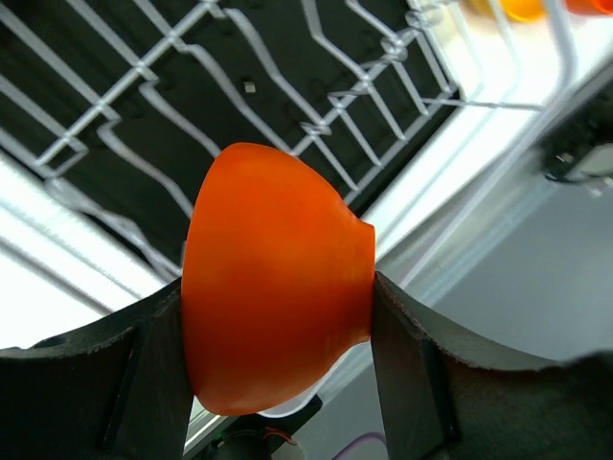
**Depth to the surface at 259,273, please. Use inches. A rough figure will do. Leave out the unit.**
4

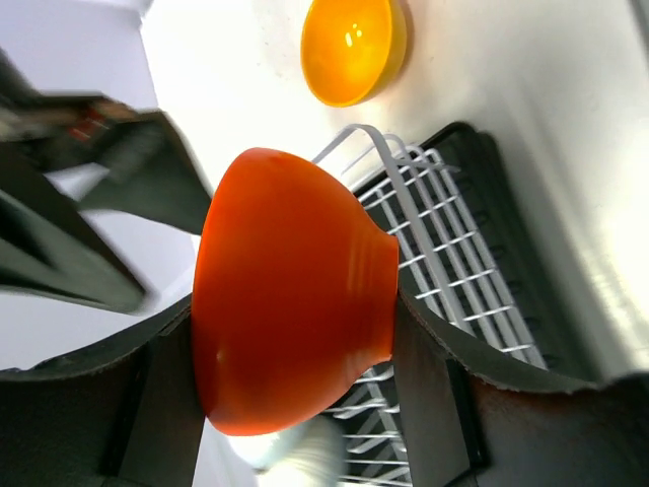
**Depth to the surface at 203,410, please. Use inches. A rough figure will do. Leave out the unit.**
5

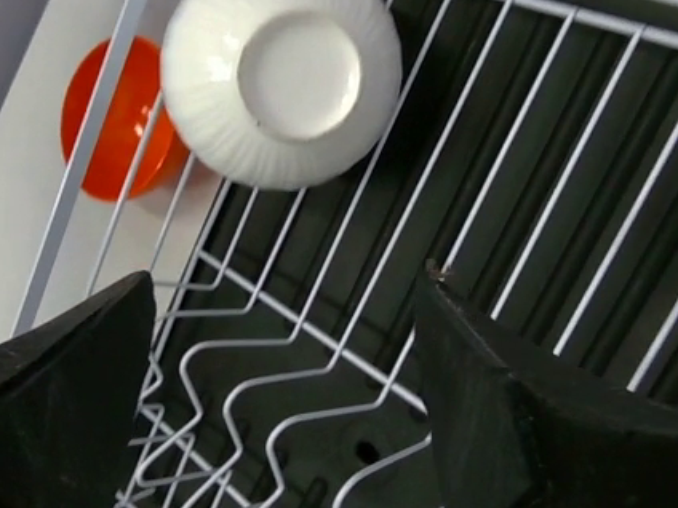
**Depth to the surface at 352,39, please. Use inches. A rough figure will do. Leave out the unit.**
10

